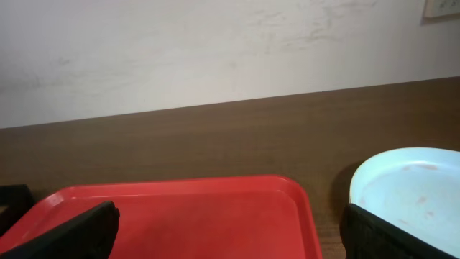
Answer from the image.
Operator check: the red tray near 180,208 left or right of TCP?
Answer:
Left
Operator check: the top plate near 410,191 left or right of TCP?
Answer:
Right
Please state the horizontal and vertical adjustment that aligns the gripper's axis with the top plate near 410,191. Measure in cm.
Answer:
Right 22.3 cm and down 11.7 cm
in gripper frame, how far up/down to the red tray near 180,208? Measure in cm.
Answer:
Down 16.7 cm
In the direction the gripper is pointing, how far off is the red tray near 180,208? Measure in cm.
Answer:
About 17.9 cm
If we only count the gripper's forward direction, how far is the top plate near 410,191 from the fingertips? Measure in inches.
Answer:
About 6.2 in
